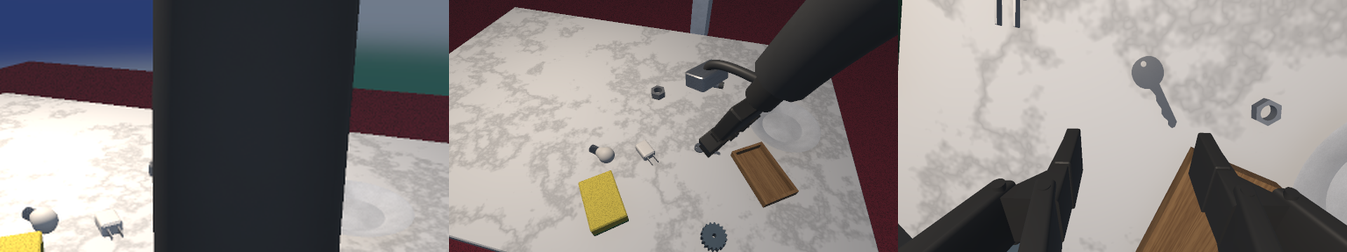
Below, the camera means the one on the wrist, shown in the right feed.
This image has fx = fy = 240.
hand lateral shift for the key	Right by 0.013 m
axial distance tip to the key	0.065 m
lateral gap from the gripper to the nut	Right by 0.097 m
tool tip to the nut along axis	0.051 m
